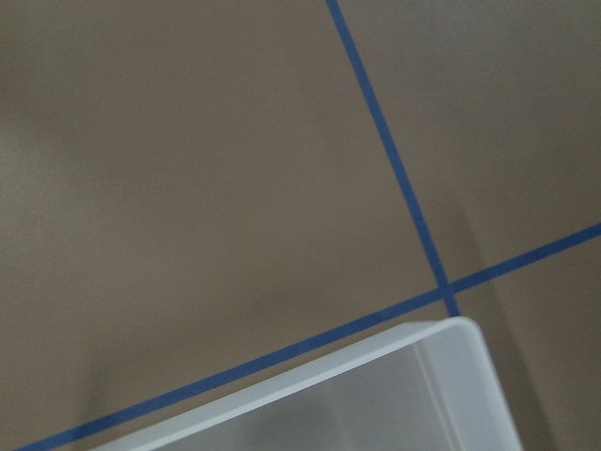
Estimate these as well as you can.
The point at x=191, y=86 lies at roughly 0.376 m from the camera.
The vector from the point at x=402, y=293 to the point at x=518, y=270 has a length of 0.102 m.
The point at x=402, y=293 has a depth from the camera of 0.361 m.
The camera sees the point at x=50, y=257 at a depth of 0.350 m.
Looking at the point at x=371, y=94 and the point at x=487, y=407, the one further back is the point at x=371, y=94.
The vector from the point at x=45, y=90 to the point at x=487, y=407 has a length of 0.435 m.
